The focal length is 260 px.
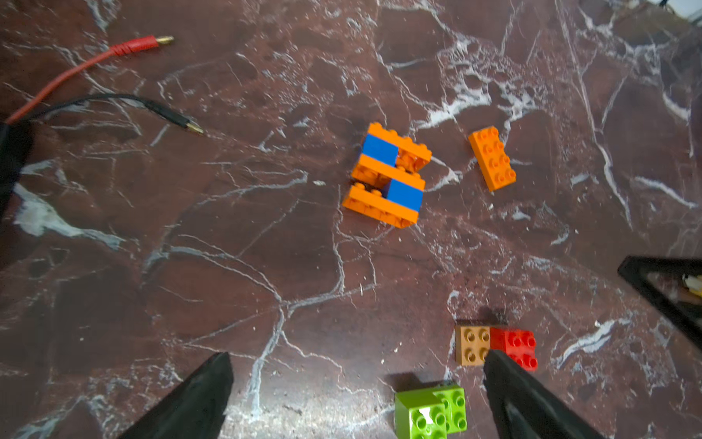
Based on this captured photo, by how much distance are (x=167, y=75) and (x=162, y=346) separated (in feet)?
0.678

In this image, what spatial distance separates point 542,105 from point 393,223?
0.267m

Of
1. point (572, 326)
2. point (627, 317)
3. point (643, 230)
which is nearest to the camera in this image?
point (572, 326)

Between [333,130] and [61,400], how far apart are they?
0.890 ft

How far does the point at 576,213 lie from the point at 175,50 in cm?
46.3

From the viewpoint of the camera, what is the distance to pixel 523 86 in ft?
1.084

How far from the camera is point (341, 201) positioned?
0.246 metres

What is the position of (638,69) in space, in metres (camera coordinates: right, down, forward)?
(0.458, -0.224, 0.400)

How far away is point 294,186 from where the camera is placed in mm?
238

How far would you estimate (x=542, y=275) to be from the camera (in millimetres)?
290

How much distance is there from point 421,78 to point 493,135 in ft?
0.327

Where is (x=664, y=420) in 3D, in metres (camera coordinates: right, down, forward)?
(0.366, 0.219, 0.299)

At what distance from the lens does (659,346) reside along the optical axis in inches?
12.44

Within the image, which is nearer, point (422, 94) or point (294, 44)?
point (294, 44)

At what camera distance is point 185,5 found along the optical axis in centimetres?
23.9

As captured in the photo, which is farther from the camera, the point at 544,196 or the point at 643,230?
the point at 643,230

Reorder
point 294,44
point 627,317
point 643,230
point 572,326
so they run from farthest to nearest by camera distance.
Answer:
1. point 643,230
2. point 627,317
3. point 572,326
4. point 294,44

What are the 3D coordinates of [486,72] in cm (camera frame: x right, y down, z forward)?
(16.9, -17.1, 31.8)

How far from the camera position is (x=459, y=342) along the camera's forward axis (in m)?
0.246

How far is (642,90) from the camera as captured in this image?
39.3cm

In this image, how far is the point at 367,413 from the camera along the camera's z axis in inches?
8.78

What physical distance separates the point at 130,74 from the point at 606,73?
0.597 metres
